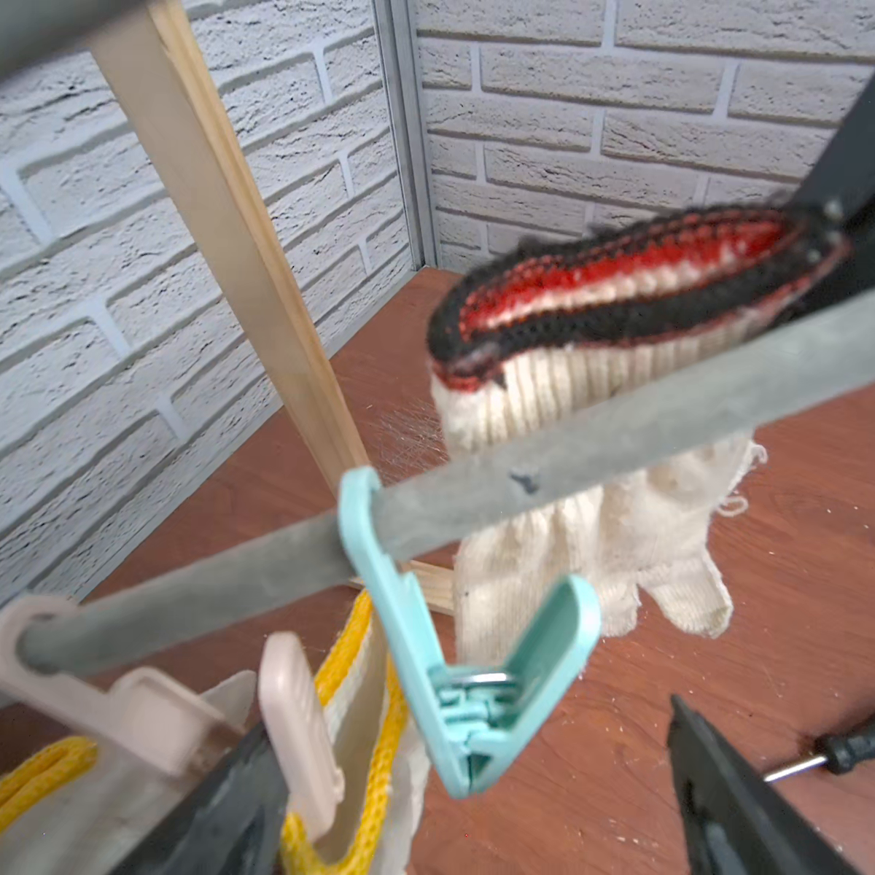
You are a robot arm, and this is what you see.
Looking at the gripper, is the pink clip at (292, 712) off to its left or its right?
[1] left [2] right
-> 1
How far is the pink clip at (292, 712) from the tool's pointing line, up or down, in the wrist camera image?
-> up by 15 millimetres
From this vantage point, how far off is the pink clip at (292, 712)?
[1] 28 millimetres [2] 82 millimetres [3] 141 millimetres [4] 47 millimetres
-> 2
